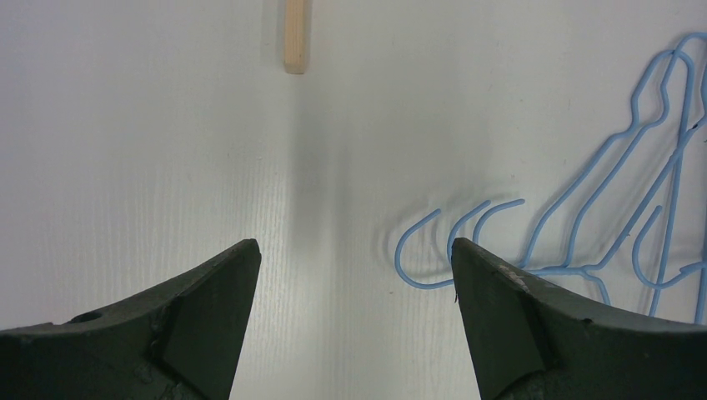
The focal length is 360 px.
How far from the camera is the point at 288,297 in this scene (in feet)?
0.871

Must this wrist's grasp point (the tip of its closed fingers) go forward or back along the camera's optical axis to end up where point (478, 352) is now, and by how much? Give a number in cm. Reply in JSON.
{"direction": "back", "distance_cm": 3.2}

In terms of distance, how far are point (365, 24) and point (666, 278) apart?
0.313 meters

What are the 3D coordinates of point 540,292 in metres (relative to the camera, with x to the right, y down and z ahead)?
(0.045, 0.023, 0.089)

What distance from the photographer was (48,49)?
0.797ft

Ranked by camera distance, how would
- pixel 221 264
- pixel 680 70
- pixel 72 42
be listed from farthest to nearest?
pixel 680 70, pixel 72 42, pixel 221 264

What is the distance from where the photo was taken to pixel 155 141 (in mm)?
252

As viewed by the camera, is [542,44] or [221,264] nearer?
[221,264]

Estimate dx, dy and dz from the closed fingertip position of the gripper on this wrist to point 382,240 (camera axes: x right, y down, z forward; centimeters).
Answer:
(1.9, 1.1, 12.0)

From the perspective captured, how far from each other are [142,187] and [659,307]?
0.412 m

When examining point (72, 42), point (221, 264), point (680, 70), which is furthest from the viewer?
point (680, 70)

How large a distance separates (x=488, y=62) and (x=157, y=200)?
0.857 ft

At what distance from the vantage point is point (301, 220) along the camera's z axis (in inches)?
10.36

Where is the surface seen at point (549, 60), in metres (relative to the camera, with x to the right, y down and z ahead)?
(0.145, -0.108, 0.273)

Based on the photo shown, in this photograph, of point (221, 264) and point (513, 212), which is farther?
point (513, 212)

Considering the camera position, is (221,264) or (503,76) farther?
(503,76)

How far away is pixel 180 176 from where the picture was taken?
0.254m

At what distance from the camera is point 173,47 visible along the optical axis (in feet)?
0.819

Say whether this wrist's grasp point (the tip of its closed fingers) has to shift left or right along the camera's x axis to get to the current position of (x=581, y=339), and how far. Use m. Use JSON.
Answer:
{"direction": "right", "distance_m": 0.042}

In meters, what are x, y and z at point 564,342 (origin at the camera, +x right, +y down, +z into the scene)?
(0.040, 0.027, 0.069)

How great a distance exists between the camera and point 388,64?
26.3cm

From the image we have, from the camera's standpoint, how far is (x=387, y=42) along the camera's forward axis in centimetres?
26.2

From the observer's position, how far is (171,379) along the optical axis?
0.079 meters

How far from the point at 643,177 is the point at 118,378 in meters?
0.352

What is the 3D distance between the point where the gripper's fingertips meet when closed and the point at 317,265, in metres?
0.124

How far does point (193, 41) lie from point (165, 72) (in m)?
0.029

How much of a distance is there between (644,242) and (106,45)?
0.430 meters
